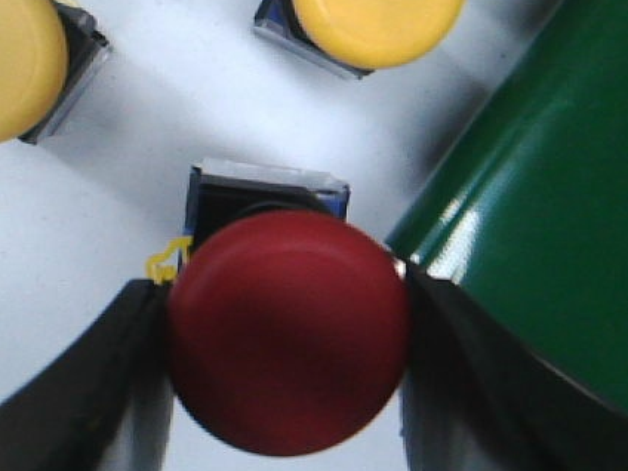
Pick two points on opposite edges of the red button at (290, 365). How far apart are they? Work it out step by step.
Actual size ~ 3.7 cm
Edges: (285, 211), (293, 453)
Size in the image = sqrt((293 - 285)**2 + (453 - 211)**2) = 242 px
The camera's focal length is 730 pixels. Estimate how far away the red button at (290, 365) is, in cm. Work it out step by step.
Distance from the camera = focal length * actual size / size in the image = 730 * 3.7 / 242 = 11.2 cm
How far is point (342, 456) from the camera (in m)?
0.246
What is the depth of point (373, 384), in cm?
11.2
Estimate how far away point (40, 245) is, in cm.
22.7
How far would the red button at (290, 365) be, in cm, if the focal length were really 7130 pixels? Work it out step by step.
Distance from the camera = focal length * actual size / size in the image = 7130 * 3.7 / 242 = 109.0 cm
